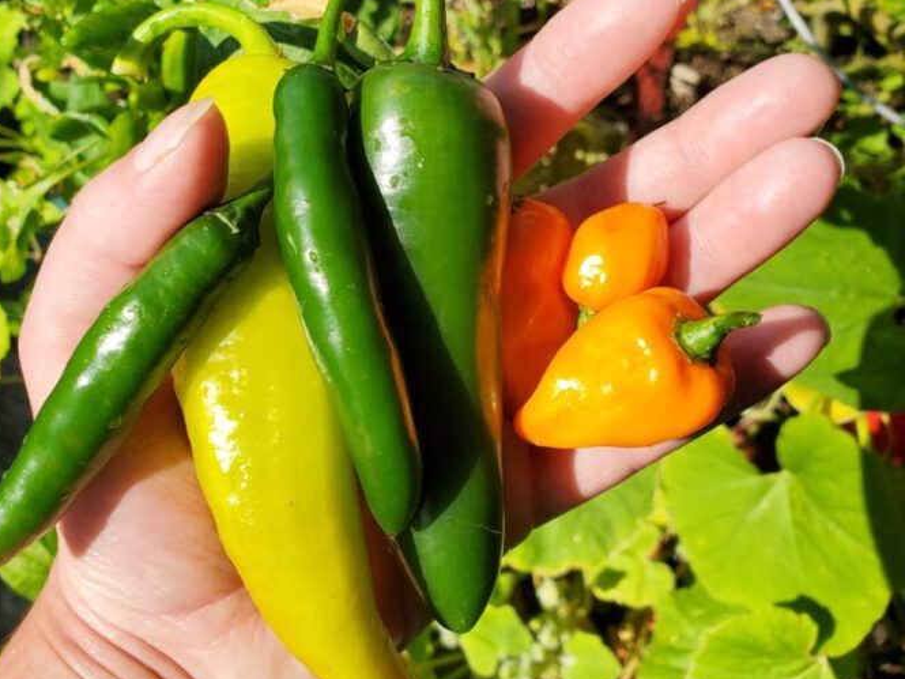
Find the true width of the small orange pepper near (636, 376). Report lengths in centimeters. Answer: 3.1 centimetres
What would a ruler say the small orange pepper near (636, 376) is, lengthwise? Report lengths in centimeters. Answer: 5.8 centimetres
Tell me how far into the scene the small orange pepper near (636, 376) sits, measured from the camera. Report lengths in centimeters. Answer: 36.7 centimetres
